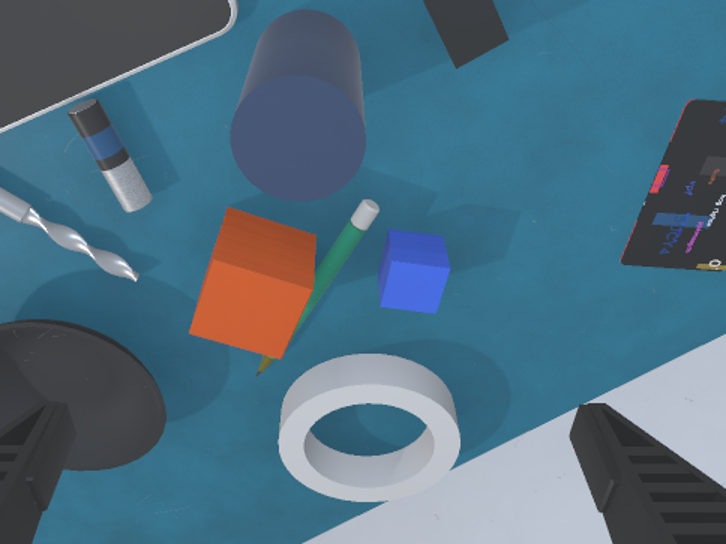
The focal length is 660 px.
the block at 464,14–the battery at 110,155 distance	16 cm
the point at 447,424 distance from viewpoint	37 cm
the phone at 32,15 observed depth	25 cm
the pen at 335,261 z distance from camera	32 cm
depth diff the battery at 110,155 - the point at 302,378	-10 cm
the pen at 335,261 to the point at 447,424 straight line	12 cm
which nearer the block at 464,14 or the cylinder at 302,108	the cylinder
